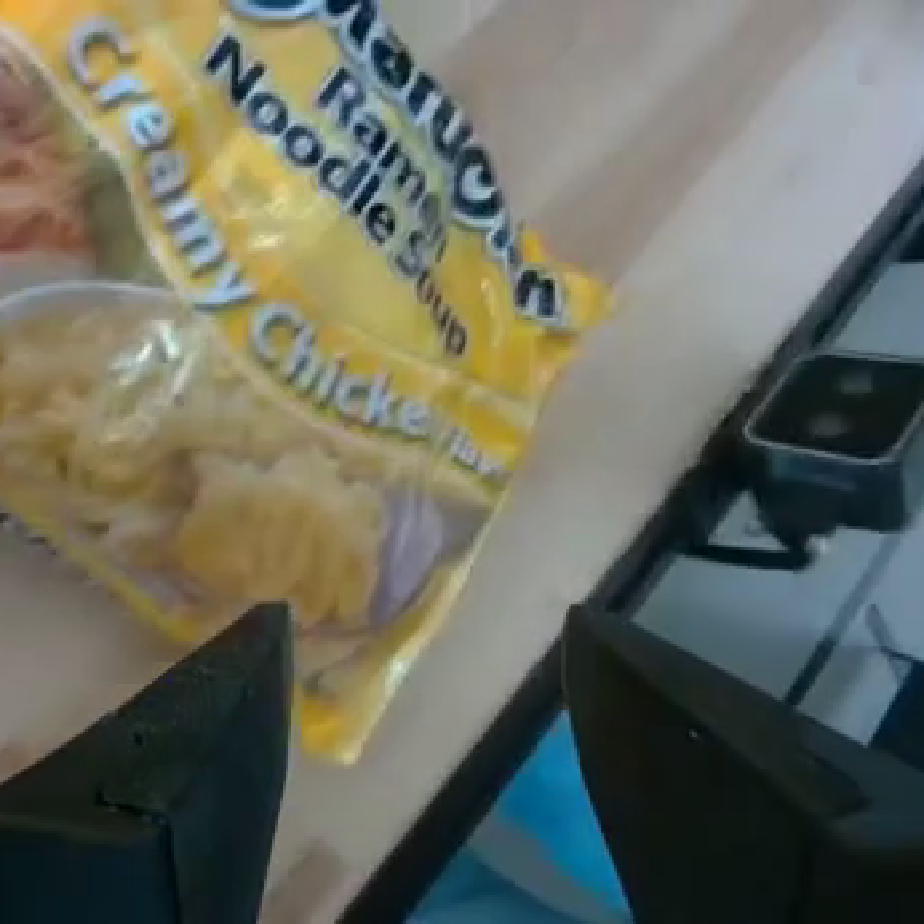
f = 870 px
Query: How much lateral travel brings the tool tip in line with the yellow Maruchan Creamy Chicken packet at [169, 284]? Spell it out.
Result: Left: four centimetres
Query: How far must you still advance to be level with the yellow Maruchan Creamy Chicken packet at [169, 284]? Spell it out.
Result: Three centimetres
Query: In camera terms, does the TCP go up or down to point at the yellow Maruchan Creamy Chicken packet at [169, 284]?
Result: Up
